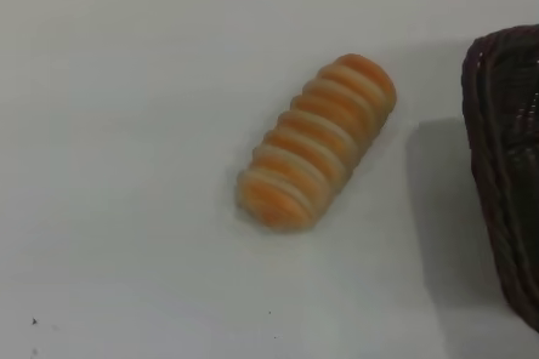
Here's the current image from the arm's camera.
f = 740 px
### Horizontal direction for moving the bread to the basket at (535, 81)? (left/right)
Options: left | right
right

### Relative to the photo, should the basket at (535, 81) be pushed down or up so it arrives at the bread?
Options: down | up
down

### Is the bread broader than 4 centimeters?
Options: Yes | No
Yes

